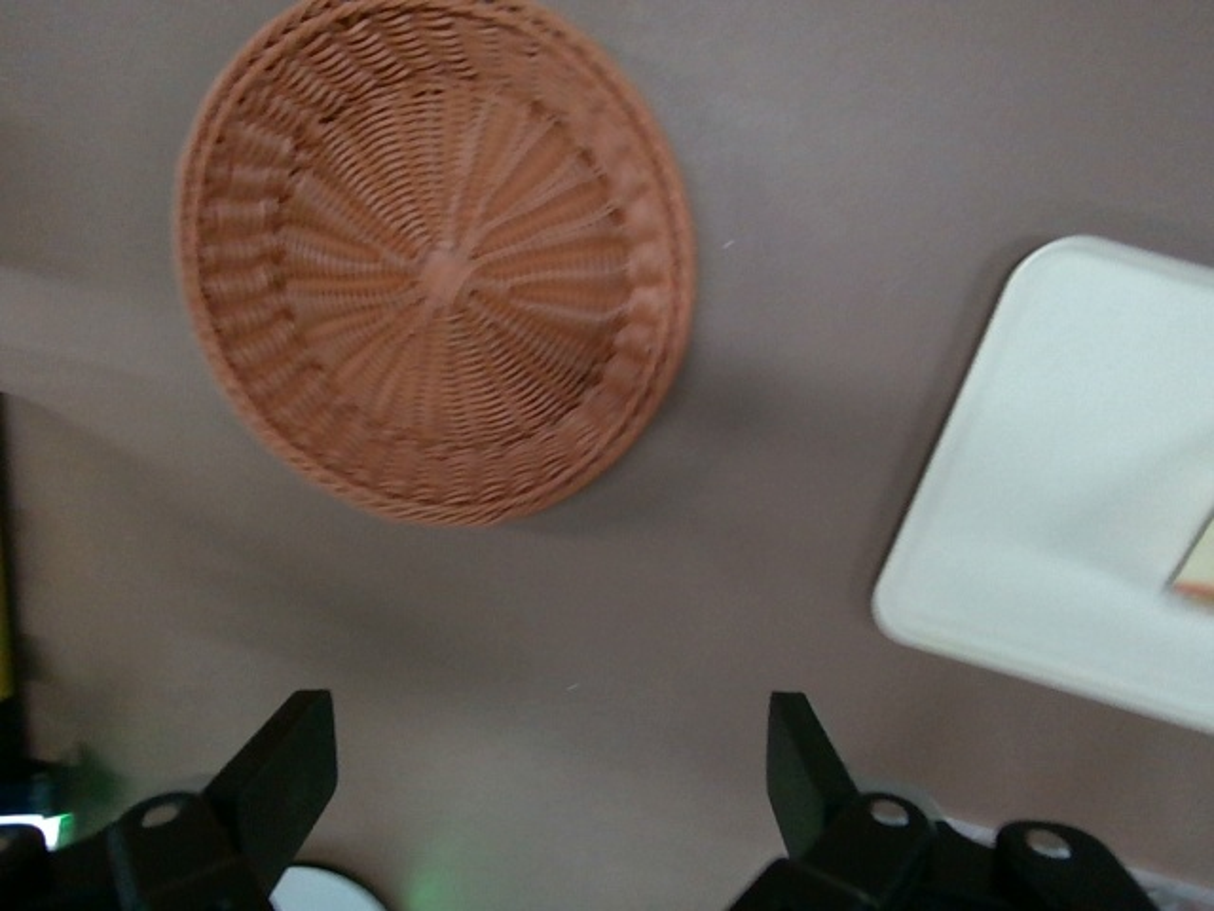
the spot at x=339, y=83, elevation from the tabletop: 1.0 in.
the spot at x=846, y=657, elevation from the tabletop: 0.0 in.
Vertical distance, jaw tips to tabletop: 12.6 in.
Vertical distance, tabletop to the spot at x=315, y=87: 1.3 in.
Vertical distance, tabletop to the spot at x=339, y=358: 0.6 in.
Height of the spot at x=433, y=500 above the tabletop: 2.1 in.
